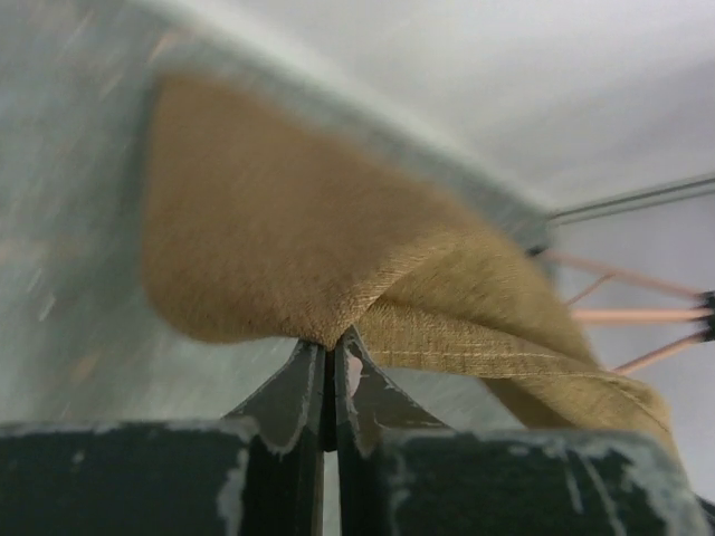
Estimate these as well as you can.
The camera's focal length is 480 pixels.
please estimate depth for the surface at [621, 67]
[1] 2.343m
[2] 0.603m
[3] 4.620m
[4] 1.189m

[2]

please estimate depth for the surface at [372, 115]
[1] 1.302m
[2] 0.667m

[2]

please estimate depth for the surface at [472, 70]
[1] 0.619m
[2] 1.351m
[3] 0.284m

[1]

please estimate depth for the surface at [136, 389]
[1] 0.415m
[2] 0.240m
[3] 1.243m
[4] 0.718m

[1]

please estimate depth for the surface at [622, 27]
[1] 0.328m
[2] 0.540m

[2]

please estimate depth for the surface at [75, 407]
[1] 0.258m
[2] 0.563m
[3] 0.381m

[3]

